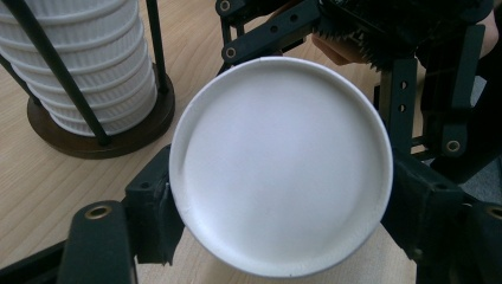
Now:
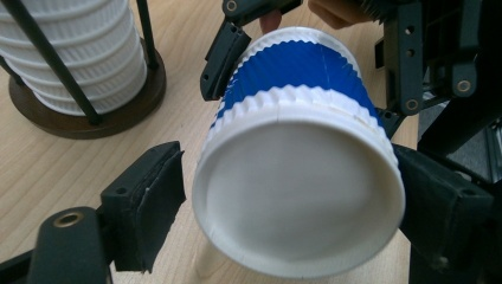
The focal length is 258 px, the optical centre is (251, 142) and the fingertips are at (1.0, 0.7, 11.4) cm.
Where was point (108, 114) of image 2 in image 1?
[117, 135]
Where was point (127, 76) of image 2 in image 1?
[137, 100]
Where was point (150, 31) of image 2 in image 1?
[162, 58]
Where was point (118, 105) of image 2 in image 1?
[128, 128]
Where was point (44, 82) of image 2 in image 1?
[59, 104]
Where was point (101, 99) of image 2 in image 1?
[111, 122]
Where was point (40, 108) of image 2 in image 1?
[54, 127]
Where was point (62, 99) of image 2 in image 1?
[74, 121]
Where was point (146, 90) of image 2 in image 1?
[154, 113]
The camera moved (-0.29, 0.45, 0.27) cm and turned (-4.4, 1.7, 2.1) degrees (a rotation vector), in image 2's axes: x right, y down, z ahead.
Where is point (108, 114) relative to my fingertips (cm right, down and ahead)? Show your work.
Match in image 1: (117, 135)
Lens distortion: small
With the camera's turn undone = (117, 135) rotated by (4.4, -1.7, -2.1) degrees = (106, 120)
Parallax in y = 120 - 114 = 6 px, too small to triangulate
Depth ~ 18.3 cm
Right of the camera = (x - centre x) * depth / focal length = (108 - 251) * 18.3 / 258 = -10.1 cm
Down from the camera = (y - centre y) * depth / focal length = (114 - 142) * 18.3 / 258 = -2.0 cm
From the fingertips = (right, down, depth) - fingertips = (-10.1, -2.0, 18.3) - (1.0, 0.7, 11.4) = (-11.1, -2.7, 6.9) cm
Between the fingers? no
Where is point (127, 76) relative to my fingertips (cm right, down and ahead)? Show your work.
Match in image 1: (137, 100)
Lens distortion: small
With the camera's turn undone = (137, 100) rotated by (4.4, -1.7, -2.1) degrees = (124, 83)
Parallax in y = 83 - 76 = 7 px, too small to triangulate
Depth ~ 17.5 cm
Right of the camera = (x - centre x) * depth / focal length = (127 - 251) * 17.5 / 258 = -8.4 cm
Down from the camera = (y - centre y) * depth / focal length = (76 - 142) * 17.5 / 258 = -4.5 cm
From the fingertips = (right, down, depth) - fingertips = (-8.4, -4.5, 17.5) - (1.0, 0.7, 11.4) = (-9.4, -5.2, 6.1) cm
Between the fingers? no
